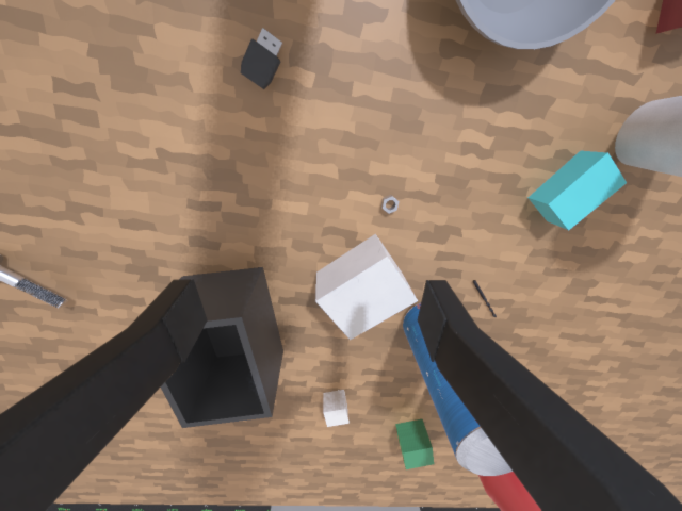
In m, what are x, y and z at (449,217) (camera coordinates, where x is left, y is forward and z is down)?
(-0.097, 0.245, -0.034)

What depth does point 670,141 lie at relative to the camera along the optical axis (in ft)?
0.61

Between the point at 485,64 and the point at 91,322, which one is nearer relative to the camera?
the point at 485,64

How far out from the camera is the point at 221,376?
0.27 m

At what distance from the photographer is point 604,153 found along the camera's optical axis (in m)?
0.21

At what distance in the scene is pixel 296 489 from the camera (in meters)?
0.41

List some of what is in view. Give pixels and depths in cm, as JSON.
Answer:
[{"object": "bin", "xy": [221, 355], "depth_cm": 28.9}, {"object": "plug", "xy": [261, 59], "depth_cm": 17.9}, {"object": "nut", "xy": [393, 207], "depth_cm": 23.3}, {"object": "cube", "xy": [335, 408], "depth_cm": 30.7}, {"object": "box", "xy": [362, 287], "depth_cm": 21.1}, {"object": "block", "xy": [578, 188], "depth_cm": 21.6}]

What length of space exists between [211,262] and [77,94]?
0.15 m

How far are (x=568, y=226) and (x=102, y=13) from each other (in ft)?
1.21

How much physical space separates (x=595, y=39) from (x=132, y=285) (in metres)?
0.42

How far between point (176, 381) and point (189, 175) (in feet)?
0.54

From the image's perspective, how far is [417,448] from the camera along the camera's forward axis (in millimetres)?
328

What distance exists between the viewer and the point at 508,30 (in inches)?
7.03

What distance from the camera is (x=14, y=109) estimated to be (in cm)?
19.1

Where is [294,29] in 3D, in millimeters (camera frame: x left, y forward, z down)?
(31, 182, -151)

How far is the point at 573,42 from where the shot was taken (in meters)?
0.20

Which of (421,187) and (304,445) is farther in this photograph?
(304,445)
